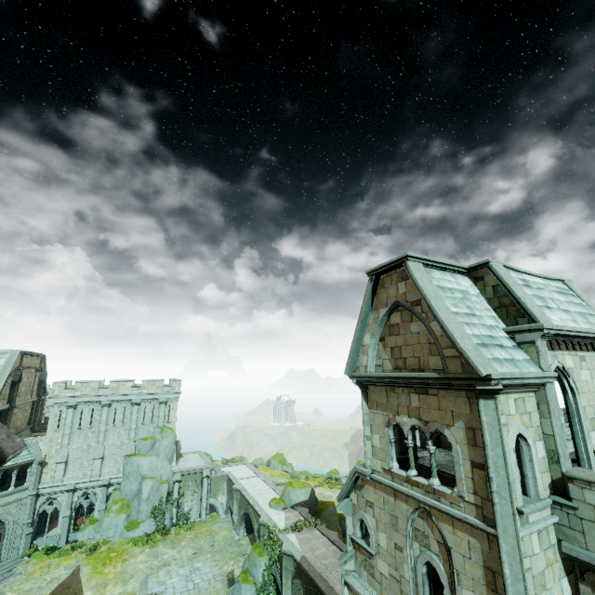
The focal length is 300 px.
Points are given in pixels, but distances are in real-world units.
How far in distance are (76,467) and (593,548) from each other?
43.1 metres

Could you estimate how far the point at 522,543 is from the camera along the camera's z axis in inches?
323

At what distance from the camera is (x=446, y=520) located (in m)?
9.57

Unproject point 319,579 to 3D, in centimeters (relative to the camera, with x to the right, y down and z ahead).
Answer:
(142, 1835, 1934)

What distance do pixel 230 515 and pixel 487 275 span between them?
4214 cm

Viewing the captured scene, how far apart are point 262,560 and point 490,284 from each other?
2849 cm

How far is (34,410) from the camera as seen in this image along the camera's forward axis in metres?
40.2

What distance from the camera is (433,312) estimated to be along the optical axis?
393 inches

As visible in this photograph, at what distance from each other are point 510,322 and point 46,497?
148 ft

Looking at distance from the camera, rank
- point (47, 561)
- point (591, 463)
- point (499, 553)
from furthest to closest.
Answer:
point (47, 561), point (591, 463), point (499, 553)

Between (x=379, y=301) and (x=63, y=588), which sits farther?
(x=63, y=588)

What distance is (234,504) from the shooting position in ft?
114

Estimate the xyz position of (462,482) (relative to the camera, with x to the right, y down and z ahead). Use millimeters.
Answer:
(5109, 5714, 9211)

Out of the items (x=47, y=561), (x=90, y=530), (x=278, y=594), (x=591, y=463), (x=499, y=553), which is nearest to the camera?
(x=499, y=553)

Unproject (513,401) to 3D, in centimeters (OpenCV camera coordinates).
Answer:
(683, 327, 940)

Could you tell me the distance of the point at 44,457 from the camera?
106ft

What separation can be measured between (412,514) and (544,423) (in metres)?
5.49

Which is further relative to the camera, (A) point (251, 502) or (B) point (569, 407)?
(A) point (251, 502)

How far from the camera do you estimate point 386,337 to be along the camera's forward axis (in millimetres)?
12773

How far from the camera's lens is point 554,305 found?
11.7m

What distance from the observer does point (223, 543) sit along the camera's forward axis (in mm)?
32531

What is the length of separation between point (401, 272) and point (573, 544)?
952 centimetres

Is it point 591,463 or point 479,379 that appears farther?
point 591,463
